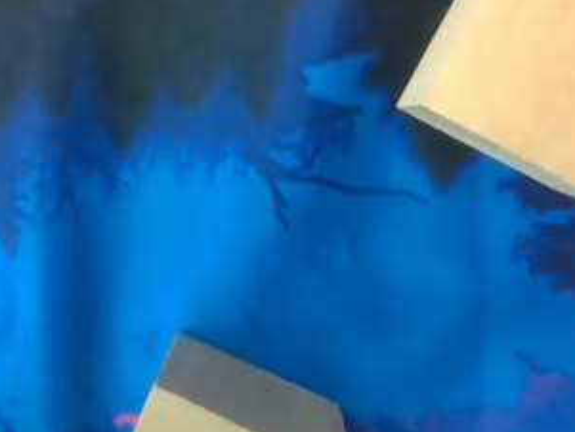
Question: please estimate depth for the spot at [119, 209]
Answer: ~28.3 centimetres.

Question: please estimate depth for the spot at [346, 314]
Answer: ~28.8 centimetres.

Question: please estimate depth for the spot at [12, 383]
Answer: ~28.9 centimetres.

Question: please estimate depth for the spot at [73, 216]
Answer: ~28.3 centimetres.

Question: please estimate depth for the spot at [46, 192]
Answer: ~28.2 centimetres.

